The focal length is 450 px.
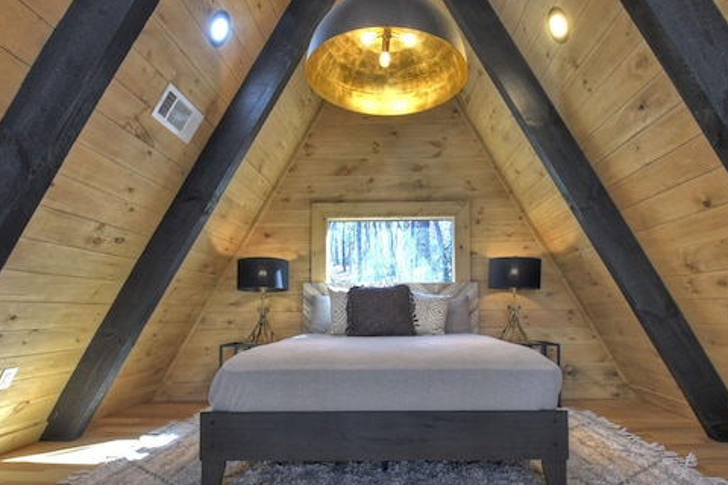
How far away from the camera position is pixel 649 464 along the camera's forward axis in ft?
6.69

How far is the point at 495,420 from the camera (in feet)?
5.77

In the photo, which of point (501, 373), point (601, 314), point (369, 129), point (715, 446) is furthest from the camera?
point (369, 129)

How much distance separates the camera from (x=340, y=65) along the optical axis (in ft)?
6.29

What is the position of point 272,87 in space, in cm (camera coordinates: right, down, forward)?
(-50, -85, 255)

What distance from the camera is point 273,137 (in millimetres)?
3450

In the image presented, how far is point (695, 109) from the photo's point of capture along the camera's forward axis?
4.93 ft

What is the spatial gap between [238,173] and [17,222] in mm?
1683

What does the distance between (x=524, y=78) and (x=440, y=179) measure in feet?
4.91

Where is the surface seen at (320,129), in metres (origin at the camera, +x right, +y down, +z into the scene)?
(-0.37, -0.99, 4.03)

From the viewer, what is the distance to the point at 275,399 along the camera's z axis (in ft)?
6.01

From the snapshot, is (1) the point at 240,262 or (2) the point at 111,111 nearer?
(2) the point at 111,111

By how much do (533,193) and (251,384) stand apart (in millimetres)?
2545

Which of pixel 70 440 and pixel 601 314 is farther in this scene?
pixel 601 314

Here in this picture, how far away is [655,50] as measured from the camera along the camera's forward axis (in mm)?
1558

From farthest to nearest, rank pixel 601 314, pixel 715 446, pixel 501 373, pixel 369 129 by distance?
1. pixel 369 129
2. pixel 601 314
3. pixel 715 446
4. pixel 501 373

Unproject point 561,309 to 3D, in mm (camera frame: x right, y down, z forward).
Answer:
(1694, 579, 3704)

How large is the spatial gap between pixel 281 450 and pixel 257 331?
204cm

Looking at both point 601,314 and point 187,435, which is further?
point 601,314

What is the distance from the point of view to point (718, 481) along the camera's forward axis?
1.83 meters

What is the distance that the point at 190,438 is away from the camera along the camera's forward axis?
2612mm

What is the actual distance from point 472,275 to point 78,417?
297 centimetres

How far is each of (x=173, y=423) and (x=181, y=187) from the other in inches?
62.7
